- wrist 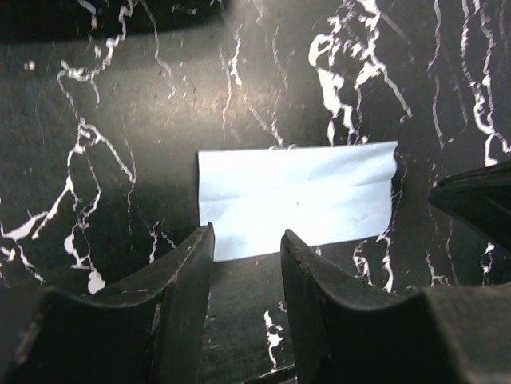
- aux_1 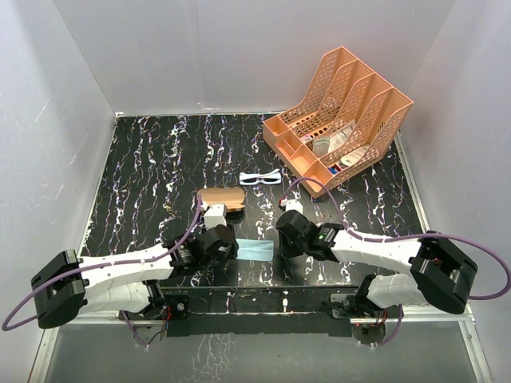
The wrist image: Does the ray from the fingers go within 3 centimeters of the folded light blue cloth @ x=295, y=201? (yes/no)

no

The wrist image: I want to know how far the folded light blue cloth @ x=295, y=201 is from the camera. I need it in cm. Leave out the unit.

20.3

